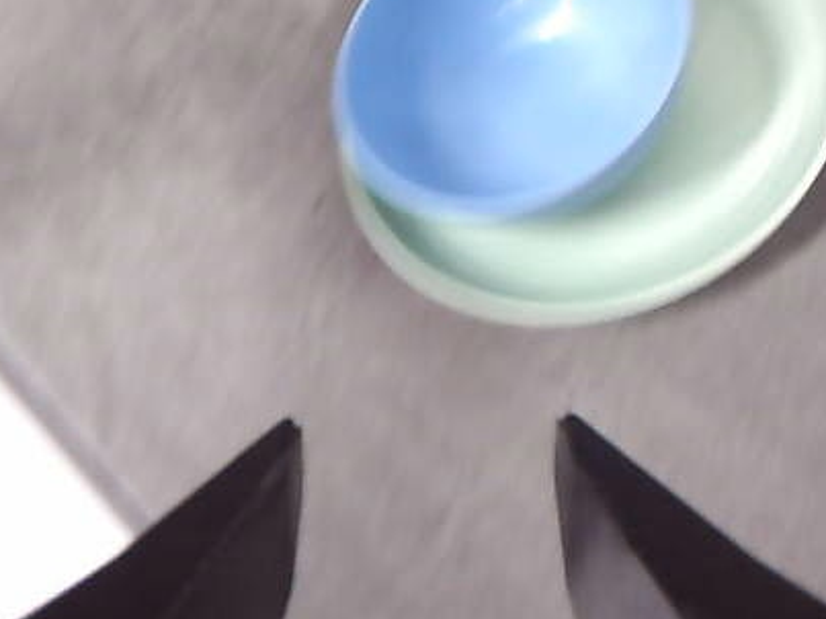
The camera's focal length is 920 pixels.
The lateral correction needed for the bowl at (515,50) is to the right.
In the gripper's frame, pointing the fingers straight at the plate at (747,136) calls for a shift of 12.1 cm right and 2.2 cm down.
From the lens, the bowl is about 39.7 cm away.
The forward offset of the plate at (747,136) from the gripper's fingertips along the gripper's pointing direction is 23.2 cm.
